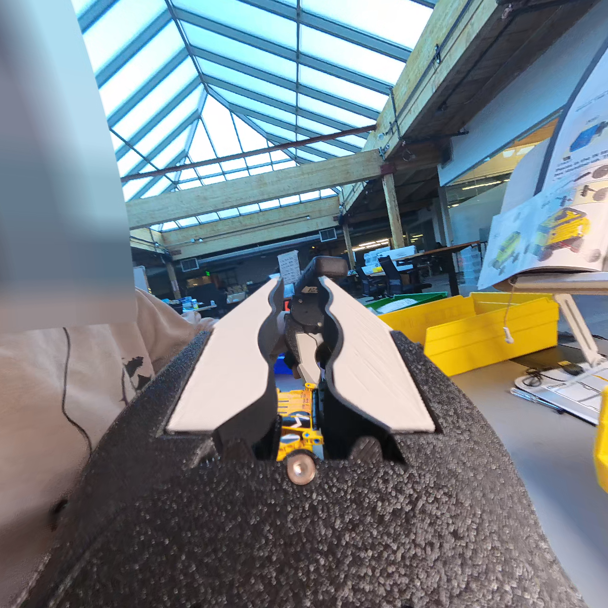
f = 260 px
Q: Please report the distance between the lens and the stand seen at (579,329).
A) 70.1 centimetres
B) 98.3 centimetres
C) 50.0 centimetres
D) 35.6 centimetres
A: D
Q: For this image, determine the depth of the yellow model seen at (296,418).
A) 26.1 centimetres
B) 16.9 centimetres
C) 11.0 centimetres
D) 7.2 centimetres
A: A
Q: Would you say the point at (550,421) lies more than 20 centimetres from where the camera is?
A) Yes
B) No
A: A
Q: Distance from camera to the point at (255,9) minus distance to the point at (341,325): what is it?
A) 192.8 centimetres
B) 95.9 centimetres
C) 779.2 centimetres
D) 387.6 centimetres
A: D
Q: Range to the point at (467,141)?
A) 323.2 centimetres
B) 496.7 centimetres
A: B
Q: please estimate depth for the point at (379,45)
A) 415.6 centimetres
B) 772.5 centimetres
C) 120.3 centimetres
D) 223.6 centimetres
A: A
Q: Range to the point at (147,332)?
A) 43.7 centimetres
B) 16.2 centimetres
C) 71.7 centimetres
D) 26.6 centimetres
A: A
Q: Has the point at (602,345) got more than 100 centimetres of space between it and the camera?
A) Yes
B) No
A: B
